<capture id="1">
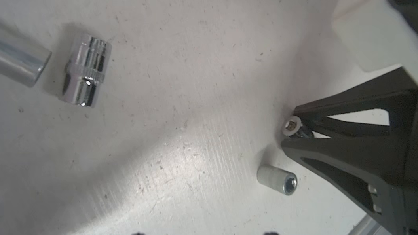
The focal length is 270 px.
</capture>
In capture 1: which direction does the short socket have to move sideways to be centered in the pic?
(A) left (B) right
B
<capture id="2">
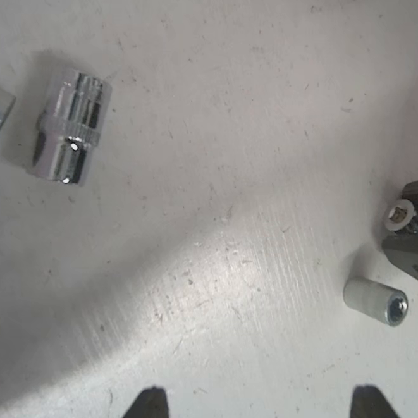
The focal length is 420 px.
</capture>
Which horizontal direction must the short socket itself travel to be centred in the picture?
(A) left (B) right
B
